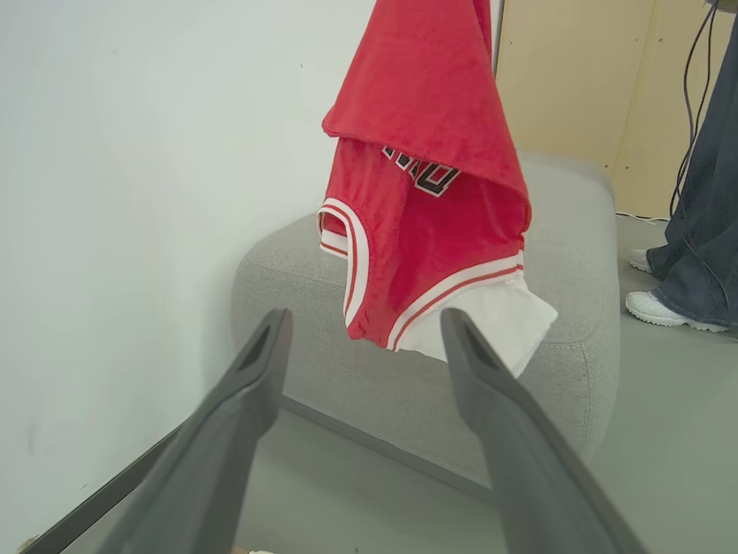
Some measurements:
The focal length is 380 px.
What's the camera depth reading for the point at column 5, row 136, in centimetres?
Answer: 35.2
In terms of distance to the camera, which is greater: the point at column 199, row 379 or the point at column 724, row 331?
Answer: point at column 724, row 331
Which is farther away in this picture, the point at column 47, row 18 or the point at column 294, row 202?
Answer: point at column 294, row 202
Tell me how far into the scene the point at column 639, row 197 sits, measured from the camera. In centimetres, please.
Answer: 159.4
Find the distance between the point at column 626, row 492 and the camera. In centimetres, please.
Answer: 56.7
